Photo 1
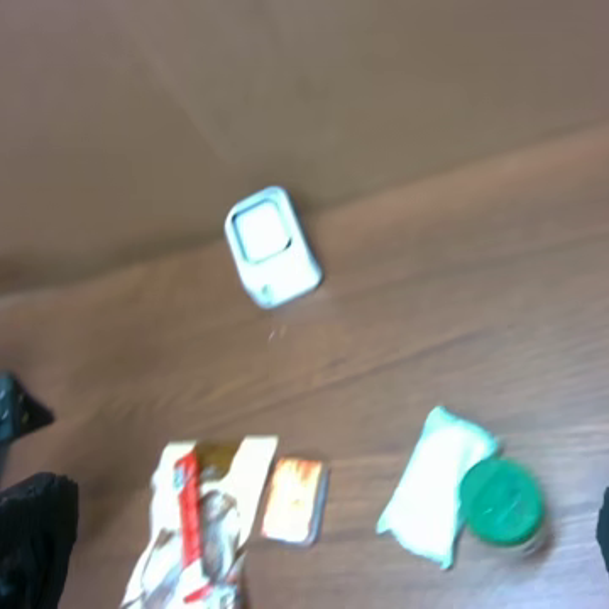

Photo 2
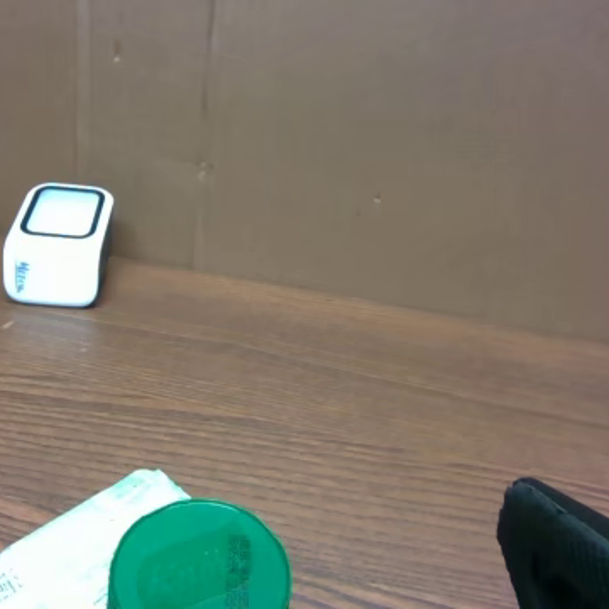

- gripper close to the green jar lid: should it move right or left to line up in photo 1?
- Right.
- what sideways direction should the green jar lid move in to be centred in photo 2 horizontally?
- Right.
